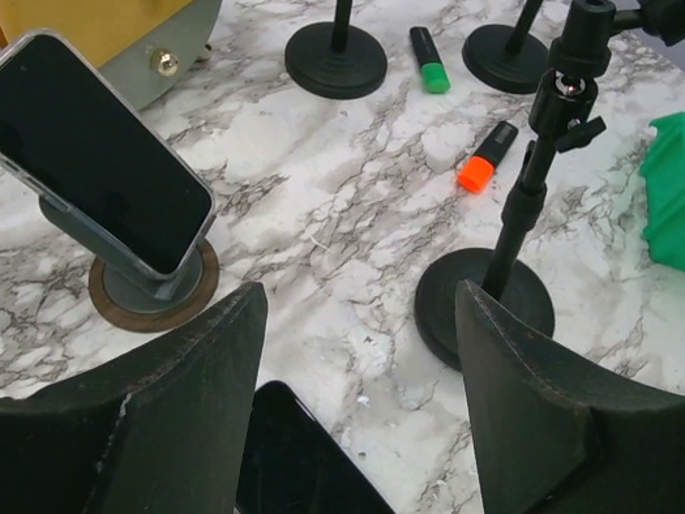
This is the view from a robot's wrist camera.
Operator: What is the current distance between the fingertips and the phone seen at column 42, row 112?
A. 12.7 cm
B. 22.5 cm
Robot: B
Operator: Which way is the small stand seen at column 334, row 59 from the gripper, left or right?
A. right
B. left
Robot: B
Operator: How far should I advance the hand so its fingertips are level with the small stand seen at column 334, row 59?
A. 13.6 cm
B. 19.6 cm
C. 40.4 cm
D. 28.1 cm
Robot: C
